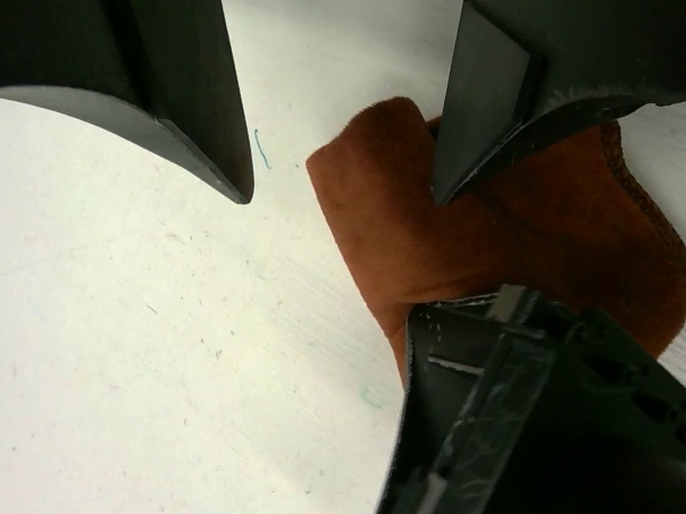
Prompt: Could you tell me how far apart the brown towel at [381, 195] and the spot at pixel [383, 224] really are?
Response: 1.1cm

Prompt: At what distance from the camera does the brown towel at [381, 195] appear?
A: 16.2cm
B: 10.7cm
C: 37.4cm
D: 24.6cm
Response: A

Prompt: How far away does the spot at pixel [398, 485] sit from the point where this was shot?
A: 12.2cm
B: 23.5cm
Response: A

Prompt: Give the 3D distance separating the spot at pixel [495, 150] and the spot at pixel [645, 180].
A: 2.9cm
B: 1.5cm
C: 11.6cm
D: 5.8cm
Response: C

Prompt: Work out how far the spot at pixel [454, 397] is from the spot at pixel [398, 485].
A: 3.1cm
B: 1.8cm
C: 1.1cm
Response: A

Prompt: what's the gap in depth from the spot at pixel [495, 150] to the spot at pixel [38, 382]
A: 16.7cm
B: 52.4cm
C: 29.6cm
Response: C

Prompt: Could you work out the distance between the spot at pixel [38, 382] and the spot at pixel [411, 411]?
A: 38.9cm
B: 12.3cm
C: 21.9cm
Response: A

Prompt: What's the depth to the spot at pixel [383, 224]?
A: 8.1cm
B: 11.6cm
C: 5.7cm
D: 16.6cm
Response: D

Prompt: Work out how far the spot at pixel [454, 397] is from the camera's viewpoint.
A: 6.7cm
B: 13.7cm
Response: B

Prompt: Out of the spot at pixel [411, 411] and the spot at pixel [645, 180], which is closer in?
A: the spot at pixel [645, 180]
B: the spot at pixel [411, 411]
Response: B

